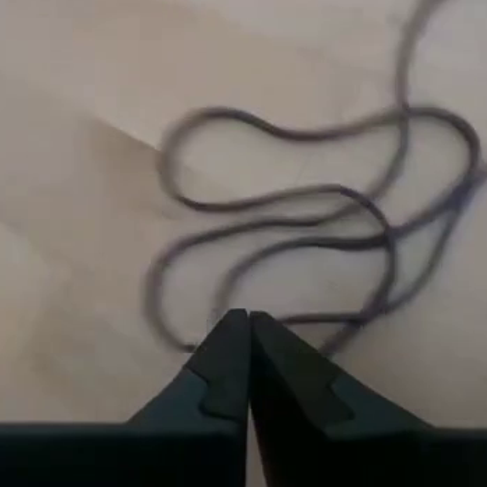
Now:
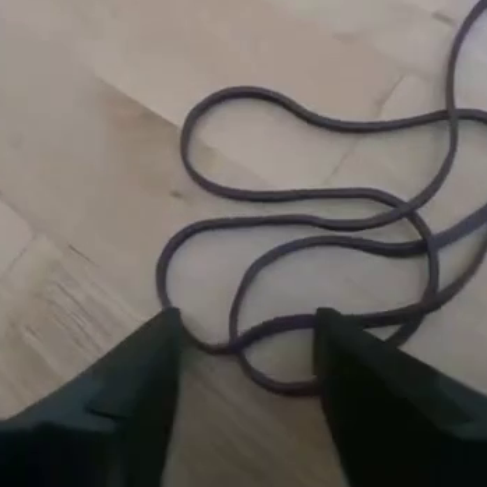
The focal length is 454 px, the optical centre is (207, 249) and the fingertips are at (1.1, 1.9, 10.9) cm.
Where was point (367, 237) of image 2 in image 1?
[333, 237]
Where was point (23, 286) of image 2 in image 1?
[45, 311]
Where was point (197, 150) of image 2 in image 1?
[179, 171]
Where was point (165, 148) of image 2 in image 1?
[147, 172]
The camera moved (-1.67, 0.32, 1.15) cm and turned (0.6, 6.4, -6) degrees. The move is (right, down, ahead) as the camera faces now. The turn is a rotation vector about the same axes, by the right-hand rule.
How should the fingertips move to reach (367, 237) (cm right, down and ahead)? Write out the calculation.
Match in image 1: (333, 237)
Lens distortion: small
With the camera's turn undone = (333, 237) rotated by (-0.6, -6.4, 6) degrees = (280, 252)
Parallax in x = 280 − 367 = -87 px
Pixels from centre = 280 − 207 = 73 px
Depth = (focal length × move right − pixels from centre × move ahead) / parallax = (454 × (-1.67) − 73 × 1.15) / (-87) = (-758.18 − 83.95) / (-87) = -842.13 / (-87) = 9.7 cm
Right of the camera = (x − centre x) × depth / focal length = (367 − 207) × 9.7 / 454 = 3.4 cm
Down from the camera = (y − centre y) × depth / focal length = (237 − 249) × 9.7 / 454 = -0.3 cm
Offset = (right, down, depth) − fingertips = (3.4, -0.3, 9.7) − (1.1, 1.9, 10.9) = (2.3, -2.2, -1.2) cm
Would closing now pinch that exact spot? no
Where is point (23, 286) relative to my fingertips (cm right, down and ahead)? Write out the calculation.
Match in image 1: (45, 311)
Lens distortion: small
With the camera's turn undone = (45, 311) rotated by (-0.6, -6.4, 6) degrees = (-21, 298)
Parallax in x = -21 − 23 = -44 px
Pixels from centre = -21 − 207 = -228 px
Depth = (focal length × move right − pixels from centre × move ahead) / parallax = (454 × (-1.67) − (-228) × 1.15) / (-44) = (-758.18 − (-262.2)) / (-44) = -495.98 / (-44) = 11.3 cm
Right of the camera = (x − centre x) × depth / focal length = (23 − 207) × 11.3 / 454 = -4.6 cm
Down from the camera = (y − centre y) × depth / focal length = (286 − 249) × 11.3 / 454 = 0.9 cm
Offset = (right, down, depth) − fingertips = (-4.6, 0.9, 11.3) − (1.1, 1.9, 10.9) = (-5.7, -1.0, 0.4) cm
Would closing now pinch that exact spot? no
